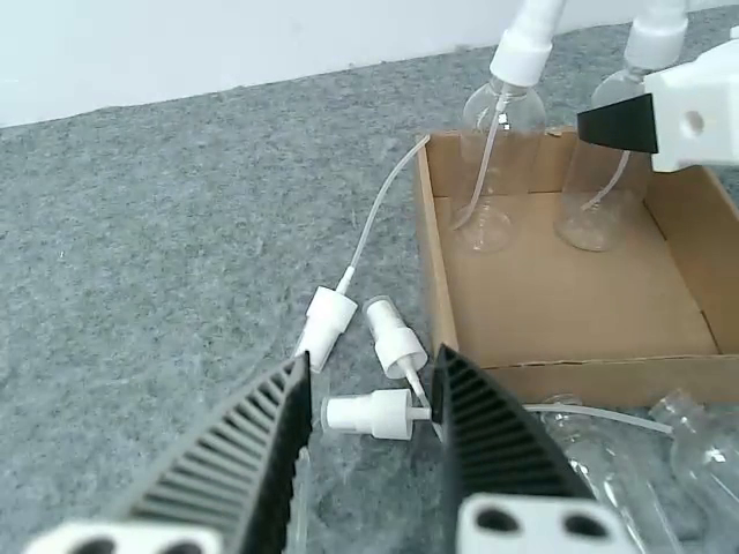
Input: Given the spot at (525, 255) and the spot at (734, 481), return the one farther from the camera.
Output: spot at (525, 255)
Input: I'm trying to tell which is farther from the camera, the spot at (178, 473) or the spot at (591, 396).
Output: spot at (591, 396)
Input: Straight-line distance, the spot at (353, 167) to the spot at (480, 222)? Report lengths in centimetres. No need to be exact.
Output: 12
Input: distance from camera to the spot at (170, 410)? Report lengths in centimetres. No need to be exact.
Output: 29
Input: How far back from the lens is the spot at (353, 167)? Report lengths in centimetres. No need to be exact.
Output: 42
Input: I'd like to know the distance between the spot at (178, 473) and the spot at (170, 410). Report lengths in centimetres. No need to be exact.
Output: 23
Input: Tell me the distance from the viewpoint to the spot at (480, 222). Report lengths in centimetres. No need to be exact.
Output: 34
